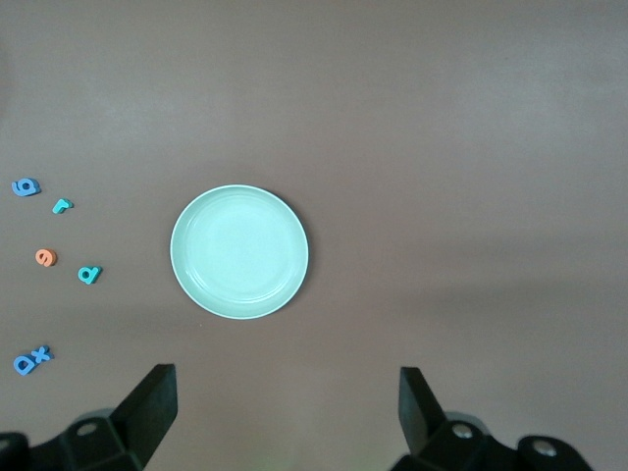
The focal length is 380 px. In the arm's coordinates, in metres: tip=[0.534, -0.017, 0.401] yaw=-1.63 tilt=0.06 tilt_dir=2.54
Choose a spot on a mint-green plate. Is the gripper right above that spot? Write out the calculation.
Mint-green plate: pixel (238, 242)
Spot straight below the gripper: (314, 231)
Error right in the image ≈ -0.113 m
Error up in the image ≈ -0.016 m
Image right, in the arm's axes = (cos(yaw), sin(yaw)) = (cos(-1.63), sin(-1.63)) = (-0.059, -0.998)
Image up, in the arm's axes = (-sin(yaw), cos(yaw)) = (0.998, -0.059)
Move = error right × image right + error up × image up = -0.113 × (-0.059, -0.998) + (-0.016) × (0.998, -0.059) = (-0.009, 0.114) m
New position = tip + move = (0.534, -0.017) + (-0.009, 0.114) = (0.525, 0.097) m
Distance to move = √((-0.009)² + 0.114²) = 0.114 m
Lined up (within 0.02 m)? 0.114 ≥ 0.02, so no
